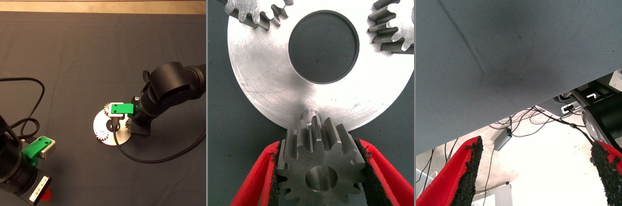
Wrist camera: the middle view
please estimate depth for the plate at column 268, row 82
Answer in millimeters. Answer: 125 mm.
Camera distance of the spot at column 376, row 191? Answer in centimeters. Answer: 6.8 cm.
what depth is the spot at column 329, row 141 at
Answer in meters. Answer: 0.077 m.
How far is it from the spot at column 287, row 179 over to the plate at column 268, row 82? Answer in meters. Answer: 0.075 m.
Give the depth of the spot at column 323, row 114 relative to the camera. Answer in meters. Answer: 0.133 m.
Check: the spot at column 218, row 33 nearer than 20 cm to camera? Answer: Yep.
